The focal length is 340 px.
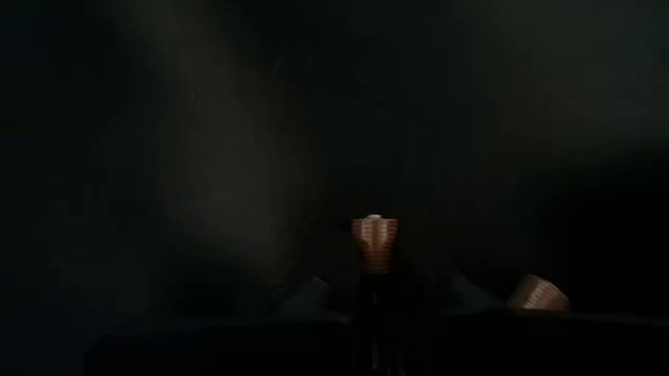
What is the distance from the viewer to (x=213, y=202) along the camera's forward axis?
0.101 m

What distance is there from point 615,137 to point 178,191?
13.4 centimetres

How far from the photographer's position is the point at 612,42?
0.105 metres

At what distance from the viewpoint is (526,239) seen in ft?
0.331

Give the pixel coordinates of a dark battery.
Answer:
[382,329]

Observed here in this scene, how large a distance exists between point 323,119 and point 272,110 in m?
0.016

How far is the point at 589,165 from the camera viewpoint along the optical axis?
10.3cm

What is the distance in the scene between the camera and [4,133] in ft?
0.329

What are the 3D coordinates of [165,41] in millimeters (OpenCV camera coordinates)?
(-54, -46, 105)

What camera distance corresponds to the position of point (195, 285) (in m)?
0.099

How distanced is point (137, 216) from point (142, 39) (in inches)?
2.17

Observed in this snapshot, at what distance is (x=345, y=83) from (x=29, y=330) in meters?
0.117

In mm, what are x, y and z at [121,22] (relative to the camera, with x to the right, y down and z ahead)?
(-67, -52, 105)

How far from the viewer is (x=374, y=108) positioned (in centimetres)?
10.4

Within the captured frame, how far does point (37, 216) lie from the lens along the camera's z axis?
0.099 meters

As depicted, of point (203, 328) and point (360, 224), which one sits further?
point (360, 224)

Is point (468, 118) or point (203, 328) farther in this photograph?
point (468, 118)
